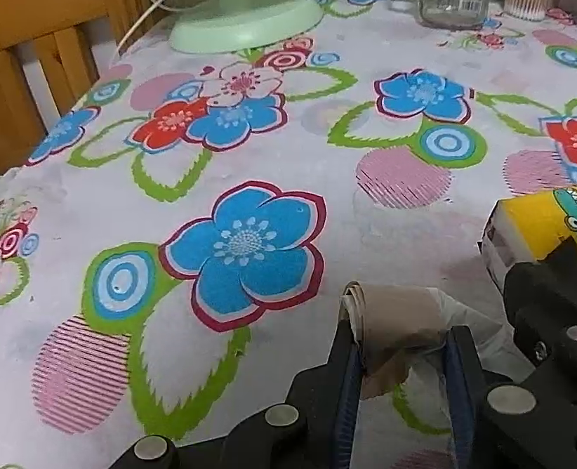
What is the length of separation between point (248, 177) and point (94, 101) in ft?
0.719

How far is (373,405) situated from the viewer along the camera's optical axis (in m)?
0.149

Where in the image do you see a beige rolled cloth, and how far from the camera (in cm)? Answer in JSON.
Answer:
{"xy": [396, 316], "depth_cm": 11.3}

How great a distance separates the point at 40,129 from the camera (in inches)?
27.29

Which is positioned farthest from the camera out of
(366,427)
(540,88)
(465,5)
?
(465,5)

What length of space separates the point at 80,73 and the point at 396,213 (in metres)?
0.593

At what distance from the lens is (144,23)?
51.7 cm

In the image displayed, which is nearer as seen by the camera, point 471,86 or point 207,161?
point 207,161

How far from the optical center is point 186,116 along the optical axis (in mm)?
314

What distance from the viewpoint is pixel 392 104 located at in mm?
289

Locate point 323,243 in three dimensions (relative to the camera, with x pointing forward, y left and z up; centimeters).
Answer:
(20.7, -1.7, -0.5)

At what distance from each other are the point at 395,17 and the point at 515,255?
397mm

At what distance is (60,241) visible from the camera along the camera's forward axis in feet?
0.778

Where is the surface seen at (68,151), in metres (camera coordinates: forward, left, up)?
(0.308, 0.179, 0.062)

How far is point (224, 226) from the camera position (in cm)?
22.5

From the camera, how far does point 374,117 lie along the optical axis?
279 millimetres

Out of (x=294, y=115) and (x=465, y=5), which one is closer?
(x=294, y=115)

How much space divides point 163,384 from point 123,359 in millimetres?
25
